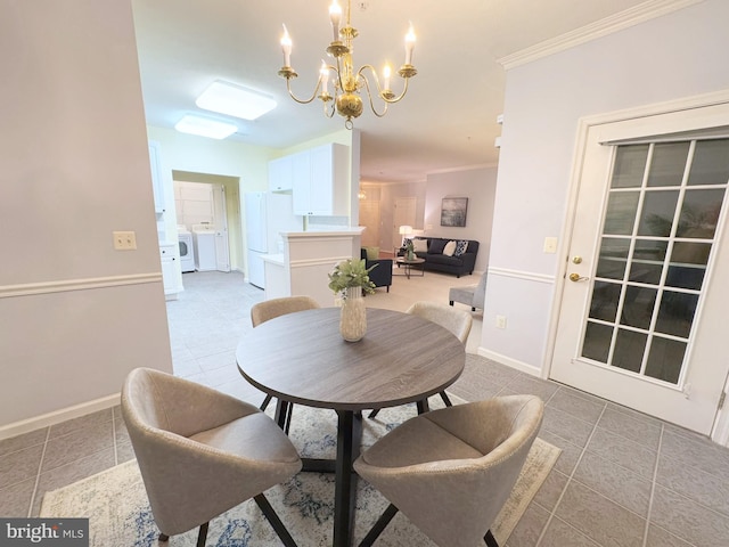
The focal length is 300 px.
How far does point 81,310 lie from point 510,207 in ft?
10.5

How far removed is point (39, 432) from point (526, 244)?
11.7ft

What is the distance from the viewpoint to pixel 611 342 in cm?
218

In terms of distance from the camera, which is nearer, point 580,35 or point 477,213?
point 580,35

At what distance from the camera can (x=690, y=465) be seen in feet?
5.35

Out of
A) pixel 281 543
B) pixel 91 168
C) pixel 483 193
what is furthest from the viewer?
pixel 483 193

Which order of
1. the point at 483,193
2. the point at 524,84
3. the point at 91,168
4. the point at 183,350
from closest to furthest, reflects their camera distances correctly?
the point at 91,168 < the point at 524,84 < the point at 183,350 < the point at 483,193

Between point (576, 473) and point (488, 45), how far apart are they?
110 inches

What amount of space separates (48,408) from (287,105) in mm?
3368

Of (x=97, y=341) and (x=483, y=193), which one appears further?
(x=483, y=193)

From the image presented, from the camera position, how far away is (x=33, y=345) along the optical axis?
1756mm

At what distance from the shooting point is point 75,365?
1.89 metres

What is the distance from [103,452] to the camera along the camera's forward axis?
1640 millimetres

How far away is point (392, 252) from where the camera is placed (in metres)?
10.3

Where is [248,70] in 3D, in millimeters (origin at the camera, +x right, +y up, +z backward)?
(-1017, 1789, -2625)

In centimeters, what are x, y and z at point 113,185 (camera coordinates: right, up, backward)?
(-157, 55, -186)

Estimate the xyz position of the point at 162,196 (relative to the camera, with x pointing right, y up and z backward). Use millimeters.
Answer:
(-2942, 1119, -4340)

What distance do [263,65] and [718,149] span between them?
3.19m

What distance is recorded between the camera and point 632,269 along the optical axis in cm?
205

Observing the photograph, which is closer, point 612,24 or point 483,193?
point 612,24

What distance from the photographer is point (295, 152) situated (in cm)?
567

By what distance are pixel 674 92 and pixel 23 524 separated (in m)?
3.83

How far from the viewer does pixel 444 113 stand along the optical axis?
3.54 meters
